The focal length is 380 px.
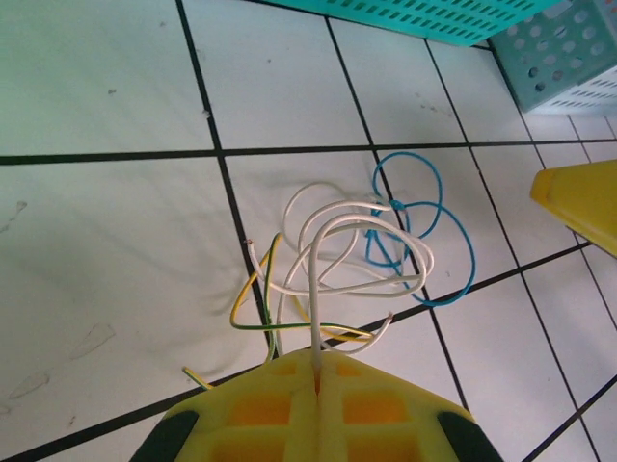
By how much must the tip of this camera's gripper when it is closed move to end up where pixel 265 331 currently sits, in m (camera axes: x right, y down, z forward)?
(-0.019, 0.008, 0.071)

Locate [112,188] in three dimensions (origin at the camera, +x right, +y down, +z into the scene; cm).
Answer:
(-7.8, -1.8, 15.2)

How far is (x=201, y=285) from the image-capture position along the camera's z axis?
0.158m

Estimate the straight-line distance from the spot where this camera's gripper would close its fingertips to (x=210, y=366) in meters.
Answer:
0.070

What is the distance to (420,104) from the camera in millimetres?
275

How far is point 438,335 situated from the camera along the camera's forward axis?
0.700 ft

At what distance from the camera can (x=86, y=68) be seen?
0.162 meters

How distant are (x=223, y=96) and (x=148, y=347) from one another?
0.408 ft

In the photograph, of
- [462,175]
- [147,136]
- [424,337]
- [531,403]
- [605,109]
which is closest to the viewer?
[147,136]

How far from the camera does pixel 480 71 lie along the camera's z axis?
33.6 cm

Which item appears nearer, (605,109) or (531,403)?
(531,403)

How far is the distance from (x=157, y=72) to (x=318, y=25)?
0.119 meters

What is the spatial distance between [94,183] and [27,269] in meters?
0.040

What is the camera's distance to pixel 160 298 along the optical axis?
5.83 inches

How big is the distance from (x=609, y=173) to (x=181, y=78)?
0.612 feet

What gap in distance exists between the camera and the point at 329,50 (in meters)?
0.244

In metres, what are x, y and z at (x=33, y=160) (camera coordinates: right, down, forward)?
(-0.102, -0.027, 0.141)

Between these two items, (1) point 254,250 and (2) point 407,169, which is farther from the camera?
(2) point 407,169

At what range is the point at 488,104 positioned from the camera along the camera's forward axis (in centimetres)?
32.5

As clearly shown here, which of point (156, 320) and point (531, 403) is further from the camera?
point (531, 403)

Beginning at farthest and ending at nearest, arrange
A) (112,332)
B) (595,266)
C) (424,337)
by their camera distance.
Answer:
(595,266)
(424,337)
(112,332)

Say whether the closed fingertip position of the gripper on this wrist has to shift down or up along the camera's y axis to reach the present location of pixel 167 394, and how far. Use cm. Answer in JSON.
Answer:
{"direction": "down", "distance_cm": 2.5}

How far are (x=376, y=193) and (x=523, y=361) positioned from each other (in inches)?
5.72

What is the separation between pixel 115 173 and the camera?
155 millimetres

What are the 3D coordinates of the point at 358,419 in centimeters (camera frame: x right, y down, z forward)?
(1.0, 3.6, 7.4)

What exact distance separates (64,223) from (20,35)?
0.082 metres

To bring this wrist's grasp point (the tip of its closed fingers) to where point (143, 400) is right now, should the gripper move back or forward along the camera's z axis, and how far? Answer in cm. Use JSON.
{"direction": "forward", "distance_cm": 4.1}
